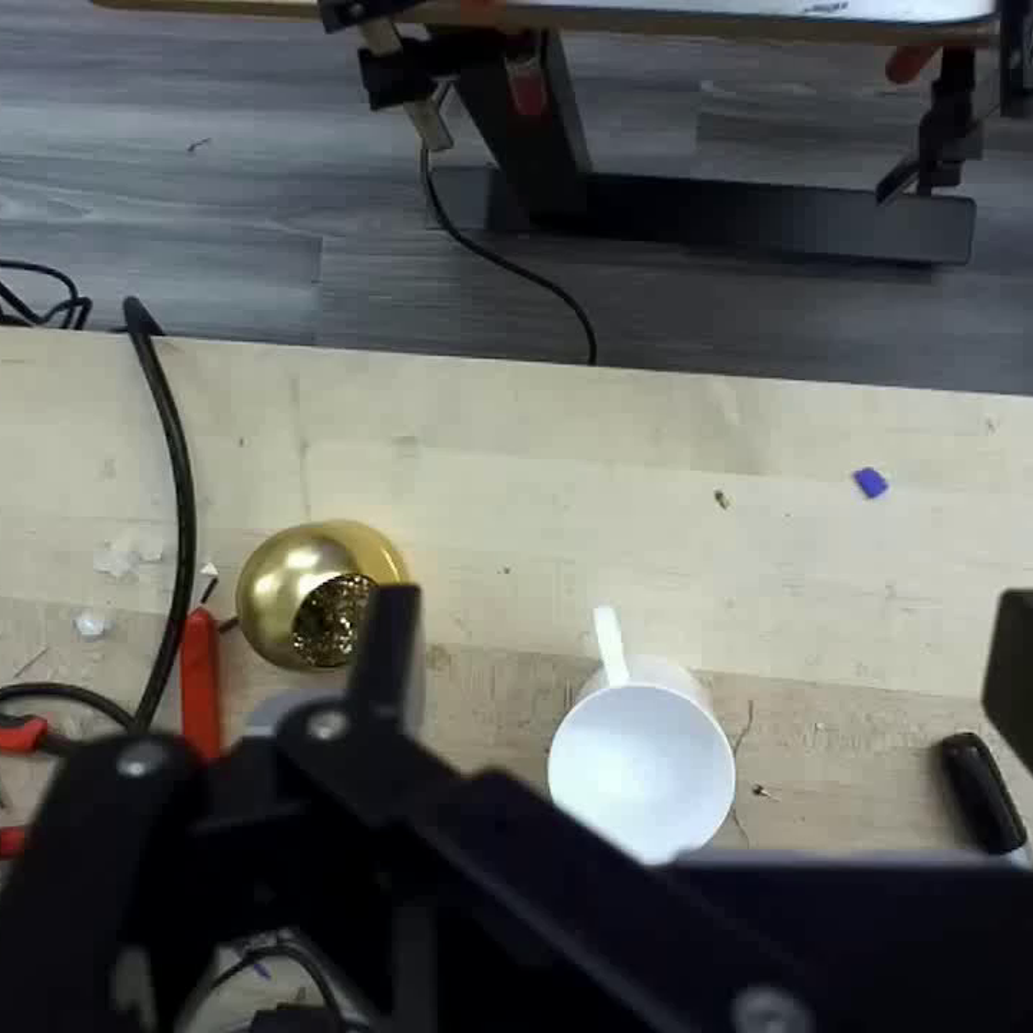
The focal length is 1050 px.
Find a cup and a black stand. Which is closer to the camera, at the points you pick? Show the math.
Cup: pixel (643, 762), depth ≈ 41.8 cm
Black stand: pixel (541, 195), depth ≈ 126.0 cm
Depths: 41.8 < 126.0
Closer: cup
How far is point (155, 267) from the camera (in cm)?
150.6
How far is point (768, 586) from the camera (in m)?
0.48
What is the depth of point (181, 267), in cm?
150.1
